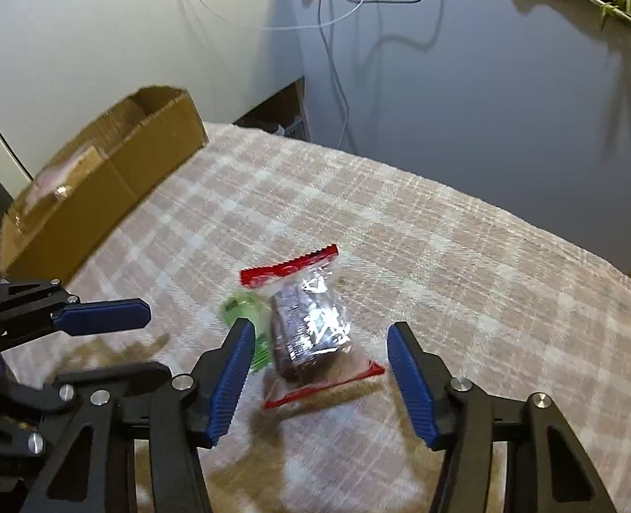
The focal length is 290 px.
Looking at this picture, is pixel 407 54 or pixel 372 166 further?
pixel 407 54

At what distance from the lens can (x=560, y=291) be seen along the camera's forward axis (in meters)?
0.134

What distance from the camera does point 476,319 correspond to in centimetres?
13.9

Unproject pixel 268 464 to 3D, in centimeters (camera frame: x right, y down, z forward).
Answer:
(-2.3, 10.2, 11.5)

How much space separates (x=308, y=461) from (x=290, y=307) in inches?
3.05

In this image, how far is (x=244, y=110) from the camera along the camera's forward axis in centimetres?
55.6

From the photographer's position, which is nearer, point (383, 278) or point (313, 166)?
point (383, 278)

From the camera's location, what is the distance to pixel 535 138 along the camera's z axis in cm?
40.5

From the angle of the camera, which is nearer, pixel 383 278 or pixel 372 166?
pixel 383 278

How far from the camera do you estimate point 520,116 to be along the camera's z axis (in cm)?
39.6

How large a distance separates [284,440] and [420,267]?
4.71 inches

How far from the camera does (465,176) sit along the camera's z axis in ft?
1.924

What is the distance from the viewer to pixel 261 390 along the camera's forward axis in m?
0.138

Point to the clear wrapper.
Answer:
[321, 318]

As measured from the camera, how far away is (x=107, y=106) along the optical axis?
319 mm

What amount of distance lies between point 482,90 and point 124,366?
613 mm

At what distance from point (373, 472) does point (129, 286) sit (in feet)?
0.661

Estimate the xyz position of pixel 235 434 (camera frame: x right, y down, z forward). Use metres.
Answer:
(-0.041, 0.091, 0.125)
